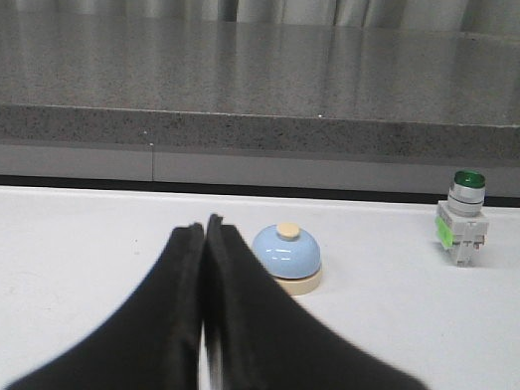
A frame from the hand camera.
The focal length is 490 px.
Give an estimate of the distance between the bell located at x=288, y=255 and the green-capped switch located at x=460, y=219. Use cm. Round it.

That's roughly 16 cm.

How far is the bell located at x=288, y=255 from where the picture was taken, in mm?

Looks like 395 mm.

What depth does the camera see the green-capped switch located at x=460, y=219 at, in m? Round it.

Approximately 0.42 m.

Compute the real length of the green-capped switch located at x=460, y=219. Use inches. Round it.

4 in or so.

